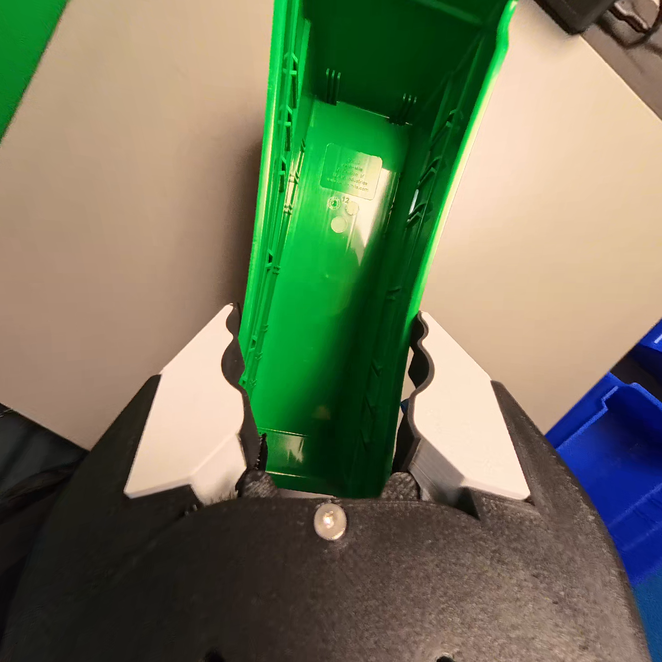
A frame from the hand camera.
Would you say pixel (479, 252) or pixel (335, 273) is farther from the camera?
pixel (479, 252)

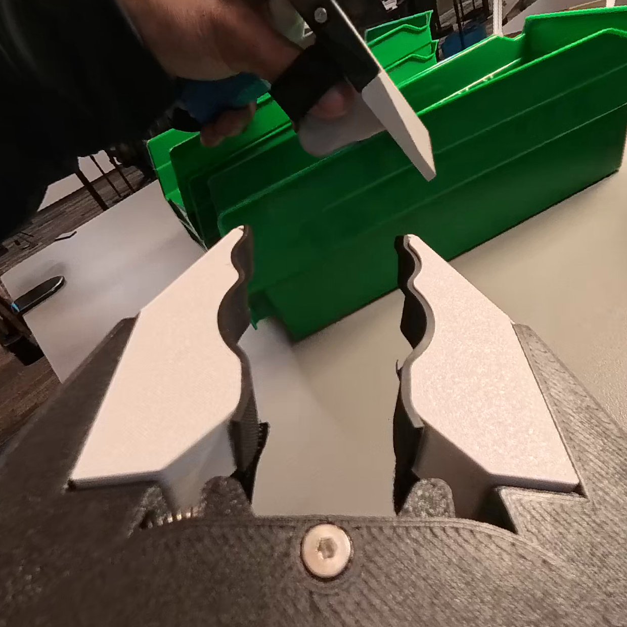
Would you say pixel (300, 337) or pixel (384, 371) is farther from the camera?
pixel (300, 337)

